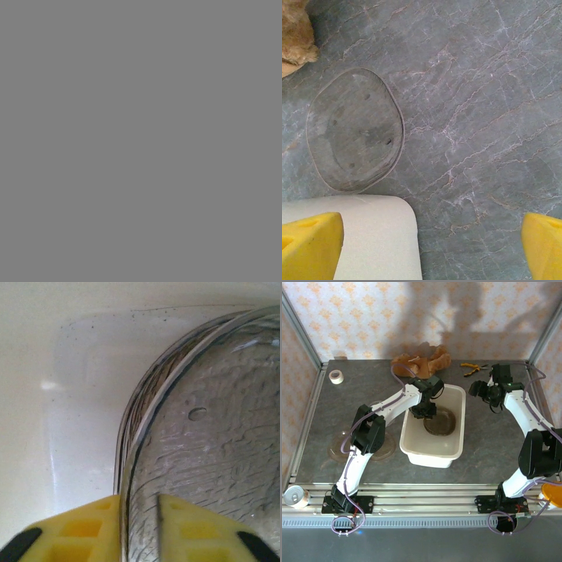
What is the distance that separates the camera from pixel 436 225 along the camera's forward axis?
246 mm

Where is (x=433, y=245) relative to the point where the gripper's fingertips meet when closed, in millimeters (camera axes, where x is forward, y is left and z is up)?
(153, -8, -80)

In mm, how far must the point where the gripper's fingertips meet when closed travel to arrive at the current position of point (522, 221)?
152

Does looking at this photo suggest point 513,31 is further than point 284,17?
No

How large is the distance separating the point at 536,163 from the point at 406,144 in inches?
5.48

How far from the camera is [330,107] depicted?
0.321 metres

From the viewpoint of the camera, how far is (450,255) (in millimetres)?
238

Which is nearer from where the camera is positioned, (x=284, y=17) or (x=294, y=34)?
(x=284, y=17)

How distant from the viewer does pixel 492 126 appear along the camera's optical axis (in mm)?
225

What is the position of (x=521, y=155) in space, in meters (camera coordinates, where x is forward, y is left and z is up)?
(0.212, -0.094, -0.015)

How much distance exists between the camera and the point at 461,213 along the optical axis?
23.5 centimetres

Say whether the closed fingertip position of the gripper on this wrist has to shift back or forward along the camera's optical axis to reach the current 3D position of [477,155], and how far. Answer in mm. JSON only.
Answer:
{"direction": "forward", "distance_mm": 136}

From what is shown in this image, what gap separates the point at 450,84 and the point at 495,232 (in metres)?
0.158

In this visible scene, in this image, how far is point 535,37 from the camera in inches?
8.28

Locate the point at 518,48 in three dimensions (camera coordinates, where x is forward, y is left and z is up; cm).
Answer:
(21.7, -9.4, 8.9)

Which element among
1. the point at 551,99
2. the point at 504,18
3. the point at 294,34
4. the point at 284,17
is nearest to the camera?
the point at 551,99

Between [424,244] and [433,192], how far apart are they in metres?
0.058

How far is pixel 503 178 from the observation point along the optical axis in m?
0.218

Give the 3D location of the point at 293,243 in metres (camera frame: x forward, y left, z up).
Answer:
(0.068, 0.038, -0.030)

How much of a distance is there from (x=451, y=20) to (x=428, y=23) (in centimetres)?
2.7

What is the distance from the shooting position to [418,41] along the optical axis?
26.5 cm

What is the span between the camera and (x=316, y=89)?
33.4cm

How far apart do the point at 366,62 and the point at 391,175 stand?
149 mm

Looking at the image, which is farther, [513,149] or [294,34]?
[294,34]

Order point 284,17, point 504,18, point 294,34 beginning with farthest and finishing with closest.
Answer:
point 294,34 → point 284,17 → point 504,18

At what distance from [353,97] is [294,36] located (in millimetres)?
104

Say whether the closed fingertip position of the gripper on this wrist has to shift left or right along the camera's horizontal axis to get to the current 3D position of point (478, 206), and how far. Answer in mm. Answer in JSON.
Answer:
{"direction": "right", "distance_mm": 52}
